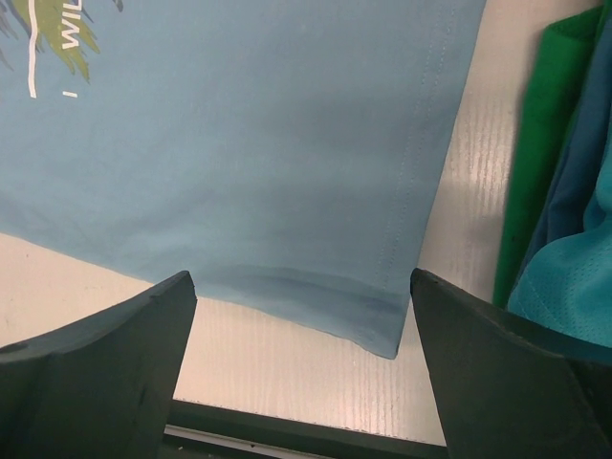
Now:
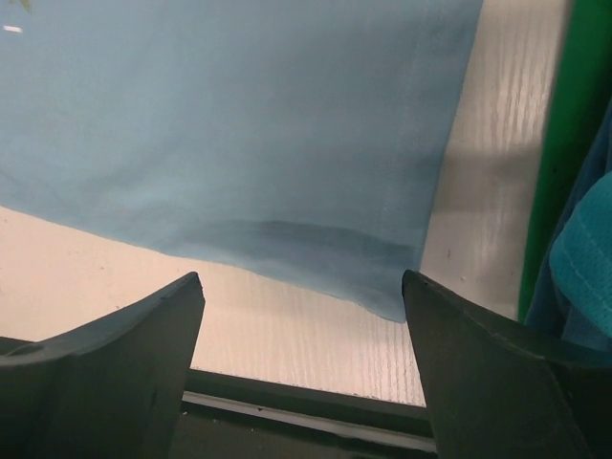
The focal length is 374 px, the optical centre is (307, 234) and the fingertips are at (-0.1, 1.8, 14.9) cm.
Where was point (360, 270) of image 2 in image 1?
[357, 312]
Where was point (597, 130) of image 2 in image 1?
[542, 210]
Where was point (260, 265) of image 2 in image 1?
[268, 305]
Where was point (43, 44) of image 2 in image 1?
[95, 108]
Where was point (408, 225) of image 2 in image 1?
[398, 276]
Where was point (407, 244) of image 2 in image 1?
[397, 293]
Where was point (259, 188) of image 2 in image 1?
[272, 239]
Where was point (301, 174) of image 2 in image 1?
[310, 228]
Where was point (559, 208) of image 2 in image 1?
[517, 268]
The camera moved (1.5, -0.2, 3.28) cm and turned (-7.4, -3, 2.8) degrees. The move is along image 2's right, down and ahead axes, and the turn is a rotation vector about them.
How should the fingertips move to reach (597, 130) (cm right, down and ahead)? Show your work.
In image 1: (542, 210)
Lens distortion: small
Corrected for the turn = (542, 210) rotated by (7.4, 3, -2.8) degrees = (572, 146)
Parallax in x = 572 - 597 = -25 px
Pixels from centre = 572 - 307 = 265 px
Depth = (focal length · move right - pixels from centre · move ahead) / parallax = (374 · 1.5 - 265 · 3.28) / (-25) = (561 - 869.2) / (-25) = -308.2 / (-25) = 12.3 cm
Right of the camera ≈ 9.7 cm
Down from the camera ≈ -3.5 cm
Offset = (right, down, depth) - fingertips = (9.7, -3.5, 12.3) - (-0.1, 1.8, 14.9) = (9.8, -5.3, -2.6) cm
Between the fingers? no
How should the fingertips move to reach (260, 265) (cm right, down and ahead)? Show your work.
In image 1: (268, 305)
Lens distortion: small
Corrected for the turn = (268, 305) rotated by (7.4, 3, -2.8) degrees = (290, 257)
Parallax in x = 290 - 260 = 30 px
Pixels from centre = 290 - 307 = -17 px
Depth = (focal length · move right - pixels from centre · move ahead) / parallax = (374 · 1.5 - (-17) · 3.28) / 30 = (561 - (-55.76)) / 30 = 616.76 / 30 = 20.6 cm
Right of the camera = (x - centre x) · depth / focal length = (260 - 307) · 20.6 / 374 = -2.6 cm
Down from the camera = (y - centre y) · depth / focal length = (265 - 234) · 20.6 / 374 = 1.7 cm
Offset = (right, down, depth) - fingertips = (-2.6, 1.7, 20.6) - (-0.1, 1.8, 14.9) = (-2.5, -0.1, 5.7) cm
Between the fingers? no
